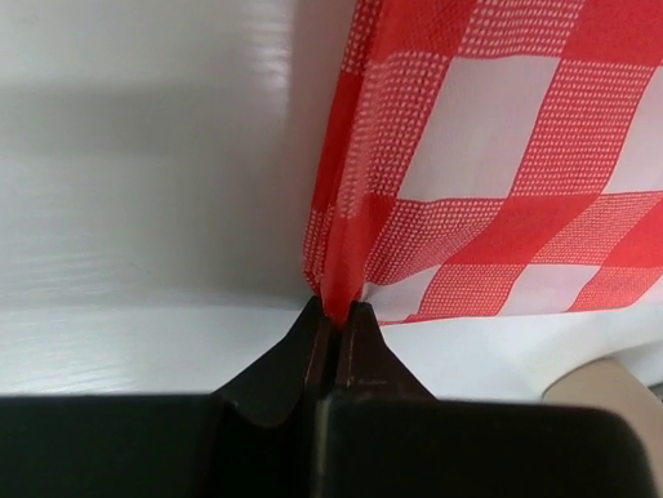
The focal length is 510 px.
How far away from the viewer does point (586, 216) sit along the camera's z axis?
142 millimetres

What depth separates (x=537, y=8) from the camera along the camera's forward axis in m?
0.093

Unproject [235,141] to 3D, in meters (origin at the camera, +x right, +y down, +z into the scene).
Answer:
(-0.019, -0.021, 0.100)

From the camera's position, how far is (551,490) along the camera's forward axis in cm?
3.0

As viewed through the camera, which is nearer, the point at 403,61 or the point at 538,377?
the point at 403,61

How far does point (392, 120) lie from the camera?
4.07 inches

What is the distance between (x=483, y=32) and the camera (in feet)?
0.309

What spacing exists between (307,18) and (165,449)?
74mm

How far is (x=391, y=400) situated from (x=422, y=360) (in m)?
0.182

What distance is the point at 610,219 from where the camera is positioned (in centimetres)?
14.7

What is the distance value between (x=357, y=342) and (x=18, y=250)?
70 millimetres

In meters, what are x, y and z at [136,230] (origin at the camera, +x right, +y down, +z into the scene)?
(-0.041, -0.004, 0.109)

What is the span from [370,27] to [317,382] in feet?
0.205

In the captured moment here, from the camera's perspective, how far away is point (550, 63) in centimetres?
10.3

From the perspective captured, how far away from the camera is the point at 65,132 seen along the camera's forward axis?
88mm

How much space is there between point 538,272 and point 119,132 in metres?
0.127

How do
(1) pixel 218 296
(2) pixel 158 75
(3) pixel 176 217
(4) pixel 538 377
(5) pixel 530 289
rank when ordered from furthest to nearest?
(4) pixel 538 377, (5) pixel 530 289, (1) pixel 218 296, (3) pixel 176 217, (2) pixel 158 75

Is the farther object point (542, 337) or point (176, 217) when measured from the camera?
point (542, 337)

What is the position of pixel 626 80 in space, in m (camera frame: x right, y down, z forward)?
(0.067, -0.038, 0.111)

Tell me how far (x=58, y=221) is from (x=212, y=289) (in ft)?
0.135

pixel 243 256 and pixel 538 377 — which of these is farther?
pixel 538 377

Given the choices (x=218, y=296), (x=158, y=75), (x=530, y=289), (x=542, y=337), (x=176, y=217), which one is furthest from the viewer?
(x=542, y=337)

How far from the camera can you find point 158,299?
12.7cm
